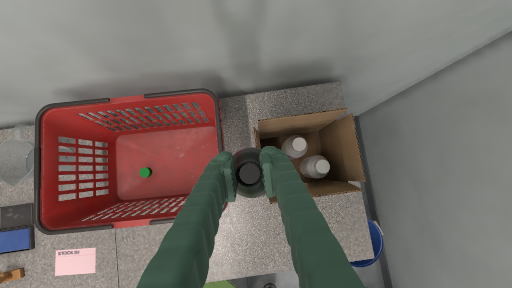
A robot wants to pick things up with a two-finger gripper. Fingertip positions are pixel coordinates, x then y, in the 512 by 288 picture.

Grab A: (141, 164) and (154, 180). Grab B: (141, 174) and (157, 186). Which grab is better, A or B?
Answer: A

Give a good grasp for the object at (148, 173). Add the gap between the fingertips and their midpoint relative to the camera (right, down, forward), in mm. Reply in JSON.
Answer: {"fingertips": [[147, 163], [147, 180]], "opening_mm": 54, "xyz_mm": [-351, 90, 739]}

